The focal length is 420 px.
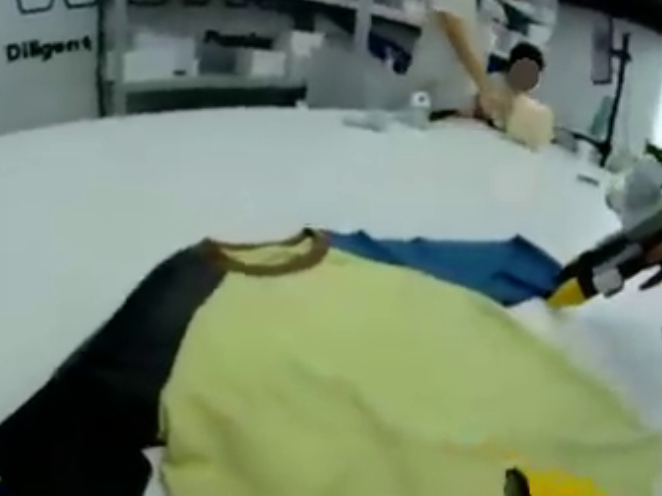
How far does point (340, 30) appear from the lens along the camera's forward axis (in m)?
3.093

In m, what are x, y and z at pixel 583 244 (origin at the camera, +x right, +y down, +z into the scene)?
(0.460, -0.018, 0.659)

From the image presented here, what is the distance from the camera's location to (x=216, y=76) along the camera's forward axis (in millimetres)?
2119

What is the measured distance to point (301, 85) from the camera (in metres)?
2.451

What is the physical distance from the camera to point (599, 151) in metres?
1.811

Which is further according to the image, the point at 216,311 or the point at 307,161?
the point at 307,161

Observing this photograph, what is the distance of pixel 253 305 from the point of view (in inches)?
13.24

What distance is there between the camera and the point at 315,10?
289.2cm

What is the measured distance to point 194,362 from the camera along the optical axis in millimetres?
267

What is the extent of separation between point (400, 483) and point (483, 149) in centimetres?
115.5

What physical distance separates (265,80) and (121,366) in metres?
2.317

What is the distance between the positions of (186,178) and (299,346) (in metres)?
0.373

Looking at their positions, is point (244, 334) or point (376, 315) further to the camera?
point (376, 315)

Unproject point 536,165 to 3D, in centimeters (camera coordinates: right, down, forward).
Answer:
(65.5, -26.8, 119.7)

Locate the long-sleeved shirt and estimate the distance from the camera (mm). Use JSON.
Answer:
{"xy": [384, 427], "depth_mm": 250}

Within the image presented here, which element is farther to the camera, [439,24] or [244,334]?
[439,24]

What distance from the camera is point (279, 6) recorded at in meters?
2.745
